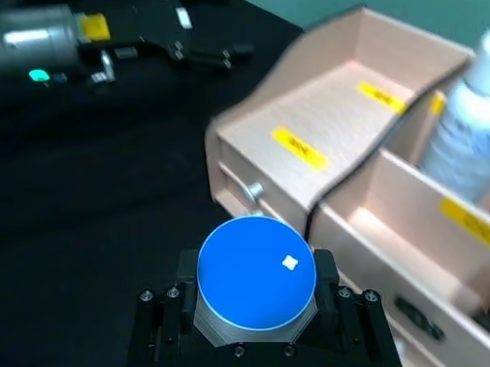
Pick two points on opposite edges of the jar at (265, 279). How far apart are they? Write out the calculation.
Actual span ≈ 4.7 cm
Edges: (197, 281), (315, 278)
Span in the image = √((315 − 197)² + (281 − 278)²) = 118 px
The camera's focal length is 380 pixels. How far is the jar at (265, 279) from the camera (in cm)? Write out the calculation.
Depth = focal length × actual span ÷ span in the image = 380 × 4.7 ÷ 118 = 15.1 cm
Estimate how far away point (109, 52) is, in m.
0.32
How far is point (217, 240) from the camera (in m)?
0.16
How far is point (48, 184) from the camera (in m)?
0.38
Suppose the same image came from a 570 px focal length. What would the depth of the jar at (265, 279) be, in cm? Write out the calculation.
Depth = focal length × actual span ÷ span in the image = 570 × 4.7 ÷ 118 = 22.7 cm
